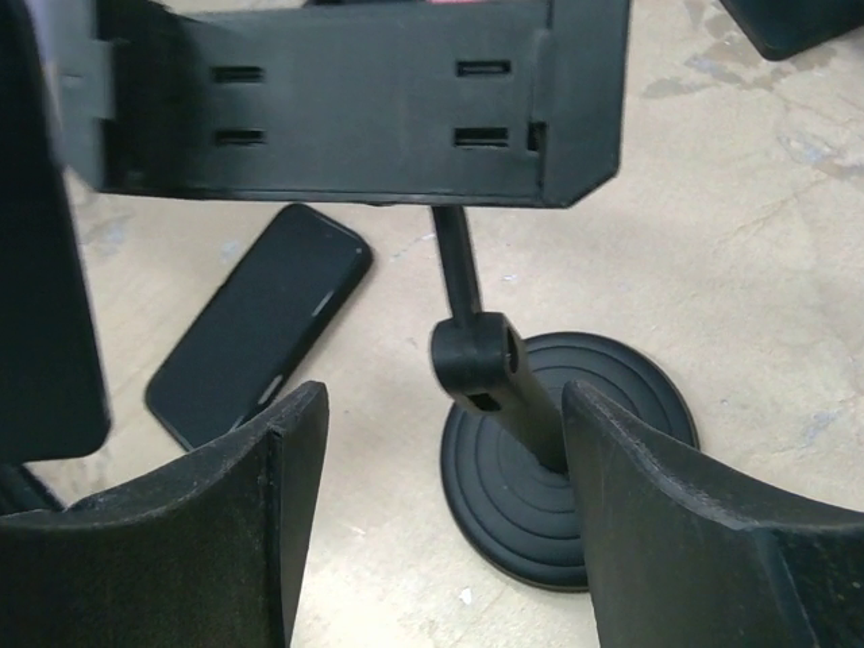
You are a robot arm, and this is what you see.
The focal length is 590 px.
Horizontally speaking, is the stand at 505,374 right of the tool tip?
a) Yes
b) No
a) Yes
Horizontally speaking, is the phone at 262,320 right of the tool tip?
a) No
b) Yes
a) No
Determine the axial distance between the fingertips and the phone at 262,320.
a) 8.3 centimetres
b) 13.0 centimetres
b) 13.0 centimetres
